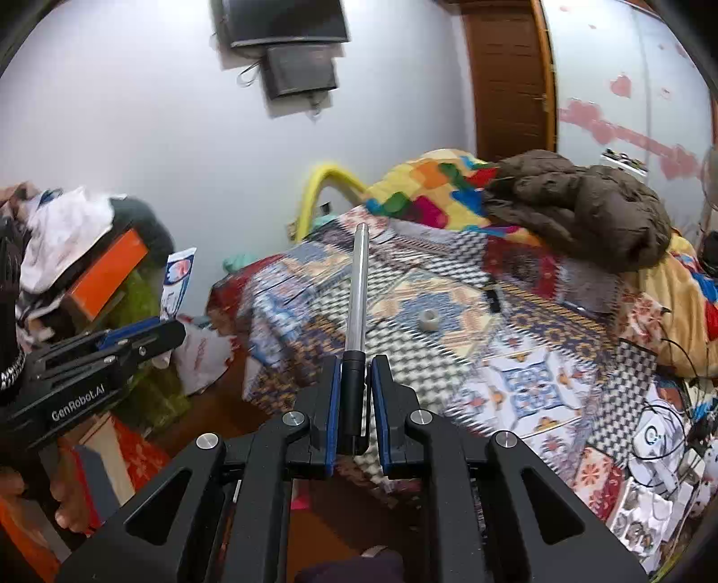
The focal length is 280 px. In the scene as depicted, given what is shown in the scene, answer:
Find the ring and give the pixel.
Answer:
(429, 319)

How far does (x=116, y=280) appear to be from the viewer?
526 mm

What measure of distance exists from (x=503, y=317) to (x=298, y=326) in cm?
39.4

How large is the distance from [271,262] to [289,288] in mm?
112

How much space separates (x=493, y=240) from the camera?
612 mm

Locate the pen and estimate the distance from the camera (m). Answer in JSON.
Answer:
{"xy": [358, 292], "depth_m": 0.143}

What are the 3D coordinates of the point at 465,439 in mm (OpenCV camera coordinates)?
(33, 41, 67)

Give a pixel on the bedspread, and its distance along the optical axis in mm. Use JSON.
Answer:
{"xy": [516, 381], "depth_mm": 355}

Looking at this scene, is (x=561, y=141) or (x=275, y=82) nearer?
(x=275, y=82)

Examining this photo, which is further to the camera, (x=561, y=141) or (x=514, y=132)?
(x=514, y=132)

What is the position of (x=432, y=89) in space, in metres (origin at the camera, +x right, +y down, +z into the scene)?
(0.704, -1.789, 1.812)

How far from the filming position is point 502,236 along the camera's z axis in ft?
1.942

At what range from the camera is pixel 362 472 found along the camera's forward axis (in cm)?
40.5

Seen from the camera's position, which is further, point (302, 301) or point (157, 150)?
point (157, 150)

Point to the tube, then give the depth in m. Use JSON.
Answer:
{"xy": [177, 280], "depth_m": 0.184}

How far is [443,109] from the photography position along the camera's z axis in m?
2.005

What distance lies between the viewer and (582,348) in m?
0.358

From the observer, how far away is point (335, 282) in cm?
61.7

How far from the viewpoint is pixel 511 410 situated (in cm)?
32.3

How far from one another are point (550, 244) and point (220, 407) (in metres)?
1.209

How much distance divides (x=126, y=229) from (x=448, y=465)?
3.137ft
